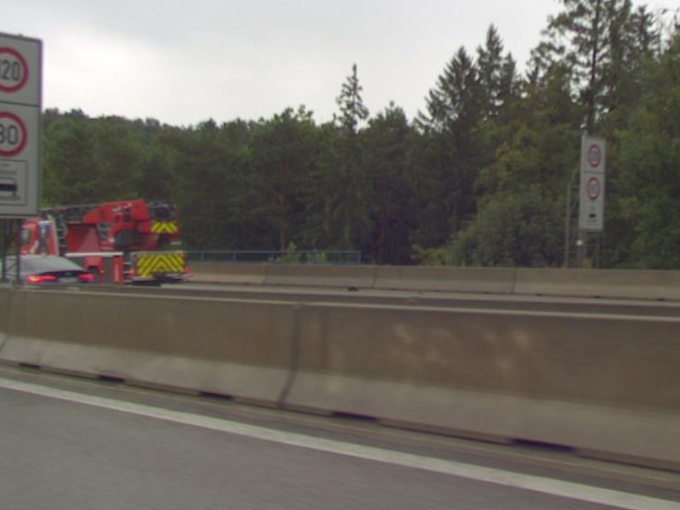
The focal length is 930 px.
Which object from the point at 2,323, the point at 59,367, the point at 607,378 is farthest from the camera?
the point at 2,323

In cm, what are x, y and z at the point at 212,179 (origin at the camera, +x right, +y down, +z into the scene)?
(-961, -567, 7269)

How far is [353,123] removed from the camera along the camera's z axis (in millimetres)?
68376

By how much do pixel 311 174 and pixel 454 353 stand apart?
6857 cm

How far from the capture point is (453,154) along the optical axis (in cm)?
7771

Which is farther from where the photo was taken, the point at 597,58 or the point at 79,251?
the point at 597,58

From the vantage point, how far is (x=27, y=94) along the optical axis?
1585 cm

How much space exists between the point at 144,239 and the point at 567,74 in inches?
1304

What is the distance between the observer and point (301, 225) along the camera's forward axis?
77.7 metres

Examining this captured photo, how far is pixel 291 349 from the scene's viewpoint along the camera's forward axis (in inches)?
364

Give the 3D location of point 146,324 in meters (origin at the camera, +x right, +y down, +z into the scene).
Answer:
(-2.20, 0.78, 10.97)

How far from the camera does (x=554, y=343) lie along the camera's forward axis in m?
7.03

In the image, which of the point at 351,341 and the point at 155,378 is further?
the point at 155,378

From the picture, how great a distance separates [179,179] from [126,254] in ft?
133

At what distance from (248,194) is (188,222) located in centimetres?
4064

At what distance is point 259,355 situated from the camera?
9531 mm

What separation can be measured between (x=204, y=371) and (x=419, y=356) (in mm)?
3009

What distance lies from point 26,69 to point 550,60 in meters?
47.3

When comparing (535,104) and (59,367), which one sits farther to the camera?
(535,104)

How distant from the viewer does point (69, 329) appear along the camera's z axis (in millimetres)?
12206

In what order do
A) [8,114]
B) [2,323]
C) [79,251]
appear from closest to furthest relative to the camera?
1. [2,323]
2. [8,114]
3. [79,251]

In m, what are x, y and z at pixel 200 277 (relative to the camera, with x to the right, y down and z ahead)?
(-4.62, 0.74, 31.81)

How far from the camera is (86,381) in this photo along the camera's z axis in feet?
37.8
